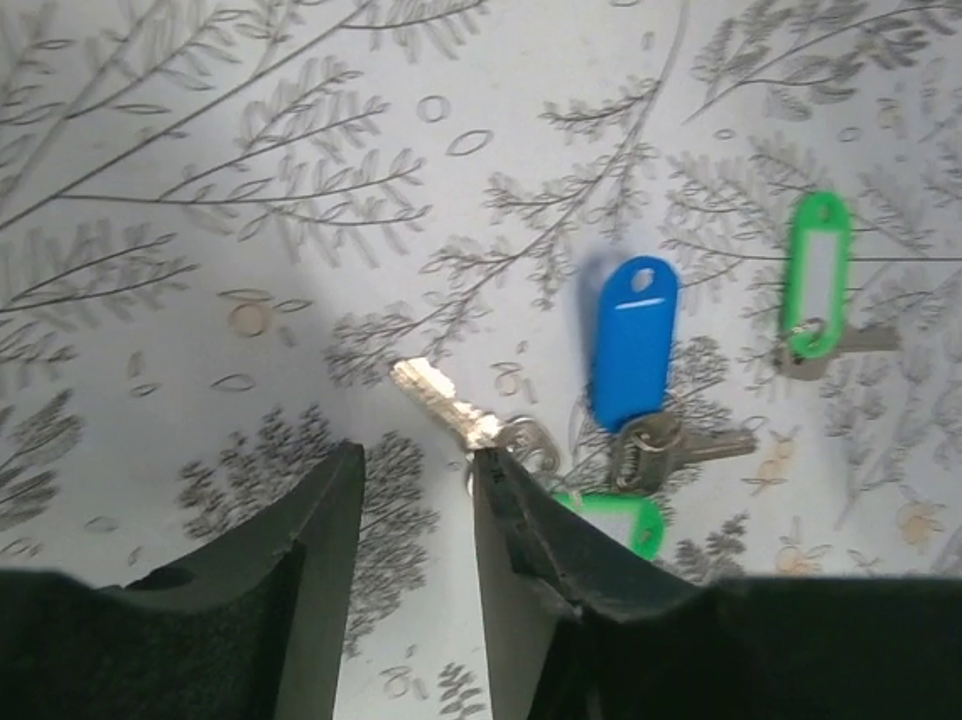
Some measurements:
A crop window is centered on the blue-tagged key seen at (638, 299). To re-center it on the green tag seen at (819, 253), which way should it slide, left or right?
right
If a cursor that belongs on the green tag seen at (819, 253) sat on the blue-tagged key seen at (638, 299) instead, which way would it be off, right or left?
left
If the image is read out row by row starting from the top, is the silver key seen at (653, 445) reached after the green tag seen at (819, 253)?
yes
